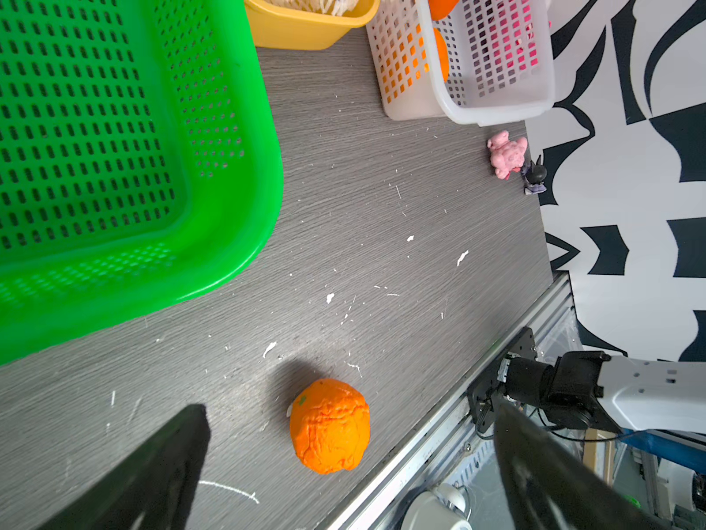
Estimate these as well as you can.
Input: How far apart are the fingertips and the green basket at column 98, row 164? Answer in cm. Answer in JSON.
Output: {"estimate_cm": 22.3}
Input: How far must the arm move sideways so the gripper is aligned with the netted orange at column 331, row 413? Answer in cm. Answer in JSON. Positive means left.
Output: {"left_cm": 0.9}
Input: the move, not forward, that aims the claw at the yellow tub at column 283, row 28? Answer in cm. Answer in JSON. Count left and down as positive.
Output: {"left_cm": 4.8, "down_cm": -13.4}
